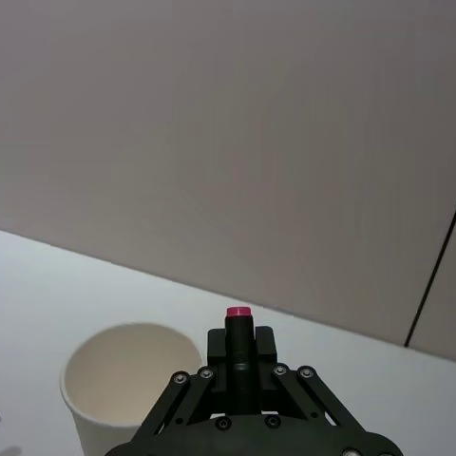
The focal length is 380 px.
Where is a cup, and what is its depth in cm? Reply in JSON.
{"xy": [115, 375], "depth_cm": 26.9}
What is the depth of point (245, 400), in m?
0.149
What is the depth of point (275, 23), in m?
0.345
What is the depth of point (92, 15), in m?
0.401
